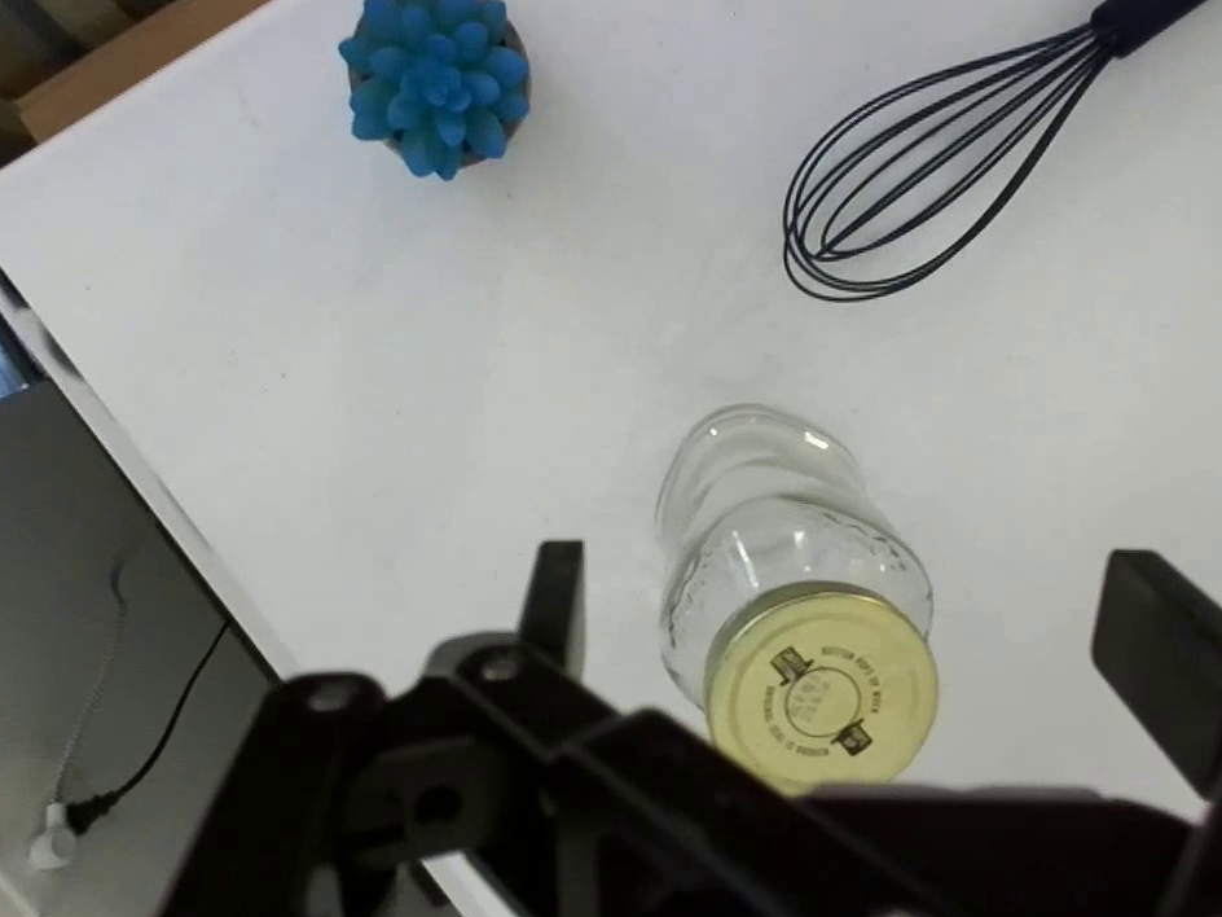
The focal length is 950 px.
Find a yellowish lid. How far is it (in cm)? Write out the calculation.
Location: (820, 671)
Endpoints: (706, 701), (935, 669)
Size in pixels = sqrt((935 - 706)^2 + (701 - 669)^2) = 231 px
Real size: about 6.3 cm
Distance = focal length * real size / size in pixels = 950 * 6.3 / 231 = 25.9 cm
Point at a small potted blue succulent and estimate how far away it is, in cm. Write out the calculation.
Location: (434, 49)
Endpoints: (352, 90), (528, 90)
Size in pixels = 528 - 352 = 176 px
Real size: about 5.6 cm
Distance = focal length * real size / size in pixels = 950 * 5.6 / 176 = 30.2 cm
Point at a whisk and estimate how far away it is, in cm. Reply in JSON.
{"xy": [855, 205], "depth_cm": 39.3}
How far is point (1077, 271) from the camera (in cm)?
40.2
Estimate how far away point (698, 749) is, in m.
0.093
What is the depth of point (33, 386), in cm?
94.2
